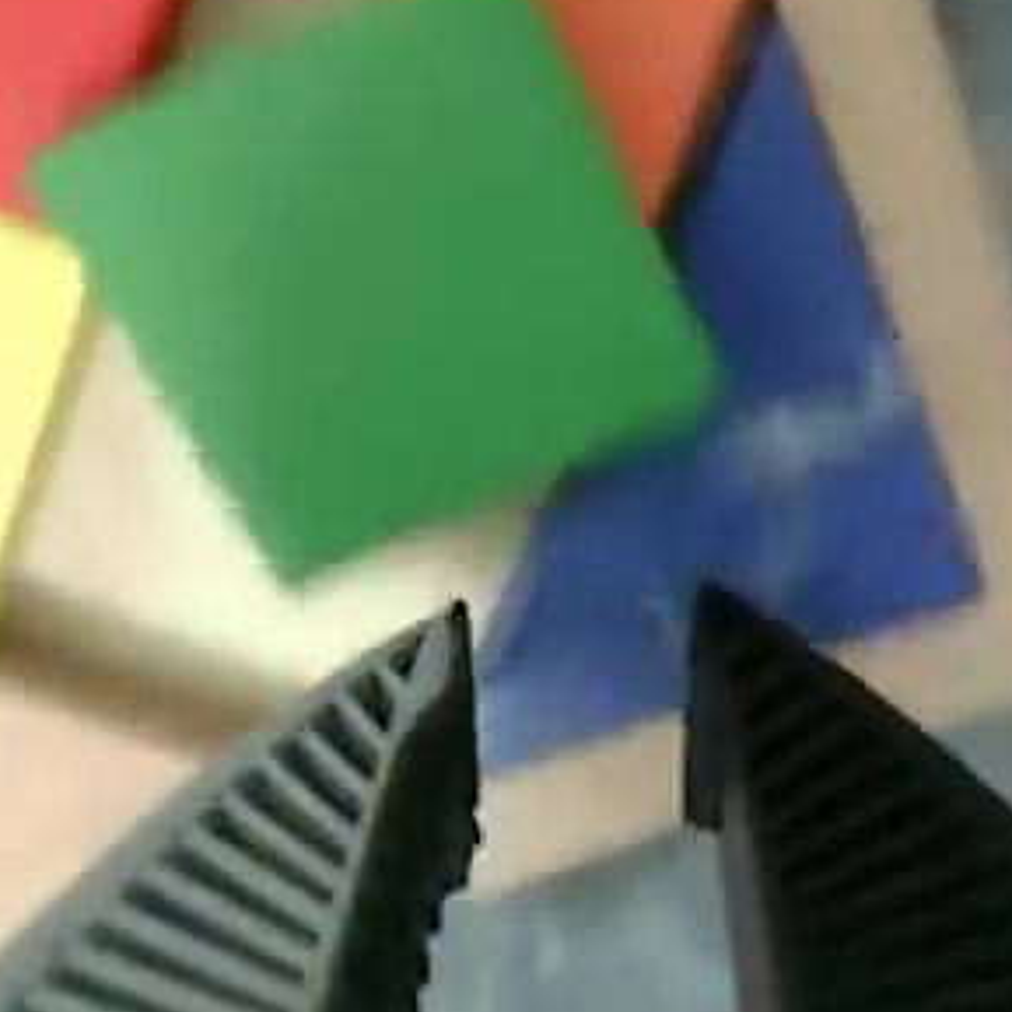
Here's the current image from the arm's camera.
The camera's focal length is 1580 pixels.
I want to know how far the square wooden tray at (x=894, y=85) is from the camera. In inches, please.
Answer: Around 4.5 inches
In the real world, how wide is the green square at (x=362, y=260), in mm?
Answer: Around 35 millimeters
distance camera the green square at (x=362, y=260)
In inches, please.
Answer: Around 4.2 inches
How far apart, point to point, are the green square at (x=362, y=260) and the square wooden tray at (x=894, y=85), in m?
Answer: Around 0.040 meters
